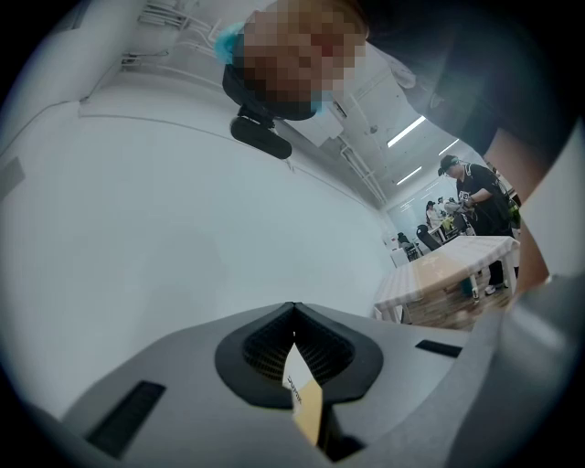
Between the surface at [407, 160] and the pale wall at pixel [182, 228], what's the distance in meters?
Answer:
6.47m.
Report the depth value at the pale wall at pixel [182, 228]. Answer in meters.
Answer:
0.40m.
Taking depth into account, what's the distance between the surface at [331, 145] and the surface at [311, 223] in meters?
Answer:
2.59m.
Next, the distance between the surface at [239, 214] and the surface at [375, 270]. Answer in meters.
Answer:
1.60m.
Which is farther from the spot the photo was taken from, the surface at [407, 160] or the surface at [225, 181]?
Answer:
The surface at [407, 160].
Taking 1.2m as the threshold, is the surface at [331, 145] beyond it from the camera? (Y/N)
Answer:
Y.
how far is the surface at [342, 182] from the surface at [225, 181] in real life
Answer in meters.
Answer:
2.69m.
